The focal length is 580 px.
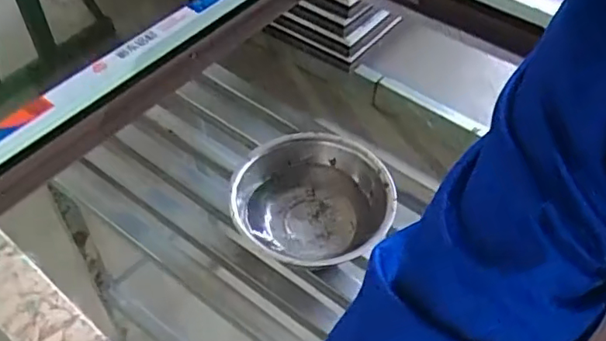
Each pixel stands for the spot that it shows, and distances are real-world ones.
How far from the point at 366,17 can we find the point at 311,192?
1.25 meters

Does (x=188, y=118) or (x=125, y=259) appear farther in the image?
(x=125, y=259)

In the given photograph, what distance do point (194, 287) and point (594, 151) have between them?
55.7 centimetres

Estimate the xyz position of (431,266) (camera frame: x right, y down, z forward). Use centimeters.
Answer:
(6.5, 4.9, 28.8)

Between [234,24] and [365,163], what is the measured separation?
28.8 centimetres

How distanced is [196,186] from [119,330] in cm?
64.1

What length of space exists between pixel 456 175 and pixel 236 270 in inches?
18.45

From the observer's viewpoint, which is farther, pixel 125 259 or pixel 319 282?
pixel 125 259

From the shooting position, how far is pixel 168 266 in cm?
72.2

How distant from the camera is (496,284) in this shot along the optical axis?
0.25 m

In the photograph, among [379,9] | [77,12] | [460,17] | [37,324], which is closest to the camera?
[37,324]

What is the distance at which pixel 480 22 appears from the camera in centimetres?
104.2

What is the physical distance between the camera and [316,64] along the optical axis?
1.89 metres

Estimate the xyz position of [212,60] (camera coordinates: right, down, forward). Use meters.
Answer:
(-0.130, -0.157, 0.836)

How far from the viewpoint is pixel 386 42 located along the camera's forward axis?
194.2 cm

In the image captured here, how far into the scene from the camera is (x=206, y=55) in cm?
81.9

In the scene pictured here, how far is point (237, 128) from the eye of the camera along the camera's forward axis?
868 millimetres

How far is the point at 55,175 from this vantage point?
747 millimetres

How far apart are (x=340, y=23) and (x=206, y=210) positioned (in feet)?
3.97

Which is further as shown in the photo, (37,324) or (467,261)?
(37,324)

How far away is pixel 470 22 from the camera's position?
1.03m

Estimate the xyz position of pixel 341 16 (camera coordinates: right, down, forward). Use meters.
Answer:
(0.119, -0.479, 1.824)

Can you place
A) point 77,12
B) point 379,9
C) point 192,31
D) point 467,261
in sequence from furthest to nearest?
point 77,12 → point 379,9 → point 192,31 → point 467,261
